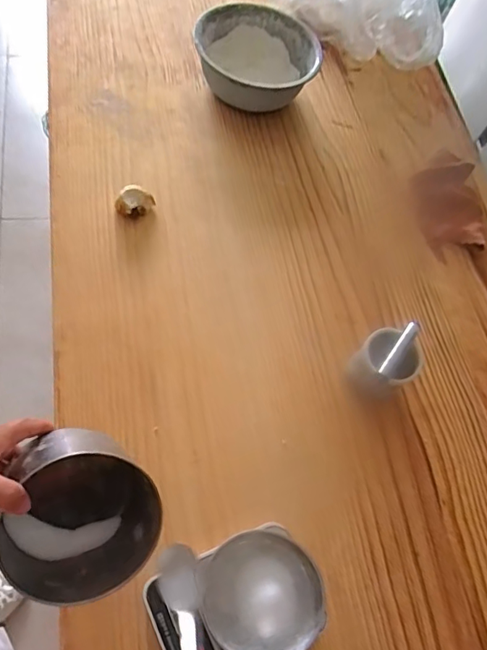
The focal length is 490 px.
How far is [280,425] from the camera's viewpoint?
63.9 centimetres

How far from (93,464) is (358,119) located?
77.4cm

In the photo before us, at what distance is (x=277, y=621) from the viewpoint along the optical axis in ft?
1.601

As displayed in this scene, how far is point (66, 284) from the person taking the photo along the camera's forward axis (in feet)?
2.156

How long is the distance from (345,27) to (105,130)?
1.618 ft

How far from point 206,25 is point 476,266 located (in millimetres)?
594

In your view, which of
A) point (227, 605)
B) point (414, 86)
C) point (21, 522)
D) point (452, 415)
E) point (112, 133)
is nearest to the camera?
point (21, 522)

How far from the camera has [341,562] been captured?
57.4 cm

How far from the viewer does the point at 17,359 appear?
1289 millimetres

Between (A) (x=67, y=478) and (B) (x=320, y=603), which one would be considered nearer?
(A) (x=67, y=478)

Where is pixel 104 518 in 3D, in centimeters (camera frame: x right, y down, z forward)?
(-13.9, 19.3, 46.3)

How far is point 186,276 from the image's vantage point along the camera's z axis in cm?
69.8

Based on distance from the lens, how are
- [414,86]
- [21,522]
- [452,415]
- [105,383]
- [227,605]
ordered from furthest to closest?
1. [414,86]
2. [452,415]
3. [105,383]
4. [227,605]
5. [21,522]

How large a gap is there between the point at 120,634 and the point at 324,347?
17.58 inches

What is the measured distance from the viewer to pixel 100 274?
67.2 centimetres

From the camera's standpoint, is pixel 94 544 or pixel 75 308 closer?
pixel 94 544

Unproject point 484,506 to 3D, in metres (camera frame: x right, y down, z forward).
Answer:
(0.311, 0.237, 0.639)

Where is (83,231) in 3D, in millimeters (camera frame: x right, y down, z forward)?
(-233, -133, 716)

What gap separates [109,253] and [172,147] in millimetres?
243

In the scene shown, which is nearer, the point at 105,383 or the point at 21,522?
the point at 21,522

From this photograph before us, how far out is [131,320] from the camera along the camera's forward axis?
655mm

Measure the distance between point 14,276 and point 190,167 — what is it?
954 mm

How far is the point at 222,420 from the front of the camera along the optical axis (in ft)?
2.062
